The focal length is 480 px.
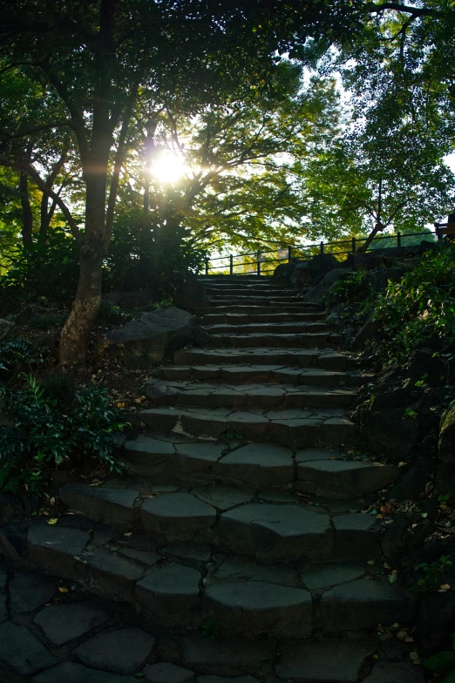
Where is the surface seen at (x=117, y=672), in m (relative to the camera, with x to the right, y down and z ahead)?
(-0.60, 1.79, 2.60)

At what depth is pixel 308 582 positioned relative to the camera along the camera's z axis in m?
3.05

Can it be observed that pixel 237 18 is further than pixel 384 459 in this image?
Yes

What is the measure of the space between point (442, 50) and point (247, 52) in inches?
216

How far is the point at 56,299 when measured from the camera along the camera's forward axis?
7.43 meters

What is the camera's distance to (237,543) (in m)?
3.39

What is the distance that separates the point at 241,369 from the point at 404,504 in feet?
9.09

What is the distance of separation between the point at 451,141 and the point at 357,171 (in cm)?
295

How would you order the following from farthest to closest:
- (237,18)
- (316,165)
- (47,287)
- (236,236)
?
(236,236) → (316,165) → (47,287) → (237,18)

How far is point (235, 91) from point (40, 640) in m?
7.26

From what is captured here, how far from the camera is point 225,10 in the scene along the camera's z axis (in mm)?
5594

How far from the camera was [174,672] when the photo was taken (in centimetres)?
260

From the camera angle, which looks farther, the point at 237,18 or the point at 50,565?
the point at 237,18

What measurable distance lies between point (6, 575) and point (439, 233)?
12.7m

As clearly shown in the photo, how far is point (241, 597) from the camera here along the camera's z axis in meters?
2.90

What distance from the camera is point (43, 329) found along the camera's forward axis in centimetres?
651

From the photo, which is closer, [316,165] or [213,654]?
[213,654]

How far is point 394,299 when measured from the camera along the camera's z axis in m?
5.64

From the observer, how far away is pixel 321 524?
3354 mm

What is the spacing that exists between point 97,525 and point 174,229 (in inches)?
226

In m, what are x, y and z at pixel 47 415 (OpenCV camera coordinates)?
(-1.54, 0.63, 4.12)

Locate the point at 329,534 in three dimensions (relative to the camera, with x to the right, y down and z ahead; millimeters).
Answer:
(695, 1310, 3264)

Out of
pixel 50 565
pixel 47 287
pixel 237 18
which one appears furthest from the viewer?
pixel 47 287
